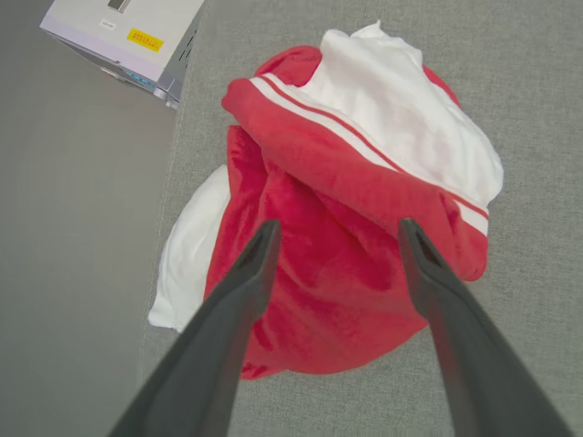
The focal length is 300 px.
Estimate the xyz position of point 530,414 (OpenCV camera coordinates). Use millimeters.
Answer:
(41, 34, 45)

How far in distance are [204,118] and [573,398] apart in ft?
1.055

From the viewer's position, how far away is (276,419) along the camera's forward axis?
20.4cm

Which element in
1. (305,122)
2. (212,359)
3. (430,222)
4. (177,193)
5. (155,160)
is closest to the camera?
(212,359)

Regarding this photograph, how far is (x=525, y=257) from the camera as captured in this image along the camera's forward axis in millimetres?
170

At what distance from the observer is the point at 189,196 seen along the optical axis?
0.238 metres

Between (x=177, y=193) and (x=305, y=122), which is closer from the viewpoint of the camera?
(x=305, y=122)

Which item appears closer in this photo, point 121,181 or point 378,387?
point 378,387

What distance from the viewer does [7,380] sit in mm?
727

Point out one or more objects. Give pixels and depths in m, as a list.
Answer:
- white box (121, 30): 0.476 m
- floor (30, 213): 0.726 m
- garment (328, 267): 0.131 m

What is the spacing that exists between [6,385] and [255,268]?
3.231 ft

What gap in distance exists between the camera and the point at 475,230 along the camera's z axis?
14.6cm

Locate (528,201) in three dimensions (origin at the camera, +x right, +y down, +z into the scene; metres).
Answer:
(0.151, -0.010, 0.170)

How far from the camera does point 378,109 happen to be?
0.163 metres

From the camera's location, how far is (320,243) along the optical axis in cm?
13.8

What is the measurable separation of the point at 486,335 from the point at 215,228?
0.176 metres

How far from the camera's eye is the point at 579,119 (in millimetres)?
166

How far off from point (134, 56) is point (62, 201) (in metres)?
0.413
